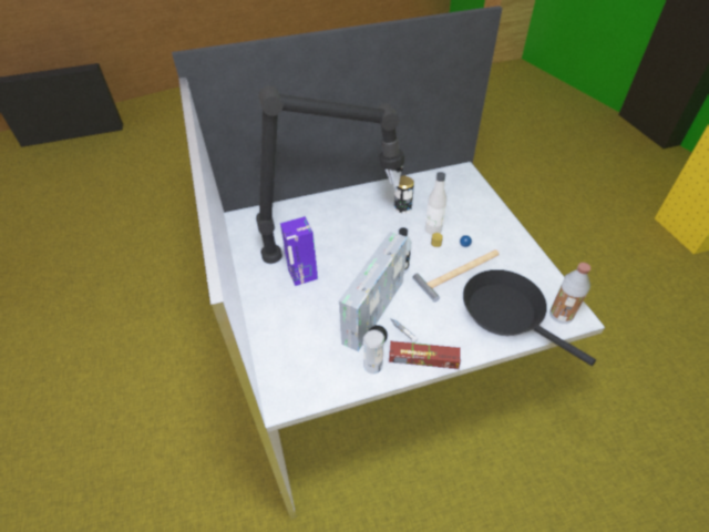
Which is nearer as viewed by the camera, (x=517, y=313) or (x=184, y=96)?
(x=184, y=96)

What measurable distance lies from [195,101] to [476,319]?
1045 mm

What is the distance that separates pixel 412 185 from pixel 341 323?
23.95 inches

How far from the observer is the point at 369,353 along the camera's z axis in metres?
1.229

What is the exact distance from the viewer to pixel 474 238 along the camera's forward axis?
1.651 meters

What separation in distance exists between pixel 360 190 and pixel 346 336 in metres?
0.701

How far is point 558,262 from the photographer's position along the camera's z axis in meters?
2.534

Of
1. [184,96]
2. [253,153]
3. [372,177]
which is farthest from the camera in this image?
[372,177]

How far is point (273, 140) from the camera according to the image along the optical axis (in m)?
1.280

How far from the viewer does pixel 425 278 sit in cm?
153.3

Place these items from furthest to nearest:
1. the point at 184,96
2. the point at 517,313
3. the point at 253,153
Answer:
the point at 253,153 → the point at 517,313 → the point at 184,96

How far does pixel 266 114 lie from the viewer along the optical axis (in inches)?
48.34

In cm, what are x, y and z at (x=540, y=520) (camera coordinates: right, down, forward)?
(64.6, 88.5, 170.3)

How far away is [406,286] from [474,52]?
80.8 cm

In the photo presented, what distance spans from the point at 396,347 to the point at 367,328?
0.095m

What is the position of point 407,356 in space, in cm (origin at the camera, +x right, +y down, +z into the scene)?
(13.9, 23.9, 129.5)

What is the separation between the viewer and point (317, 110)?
1.259 m

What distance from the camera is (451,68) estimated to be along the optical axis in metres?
1.625

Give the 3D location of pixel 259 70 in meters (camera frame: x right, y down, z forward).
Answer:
(-0.279, -0.575, 1.439)

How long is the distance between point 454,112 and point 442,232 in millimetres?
446

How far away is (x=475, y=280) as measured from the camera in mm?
1484

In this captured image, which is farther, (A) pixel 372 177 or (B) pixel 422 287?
(A) pixel 372 177
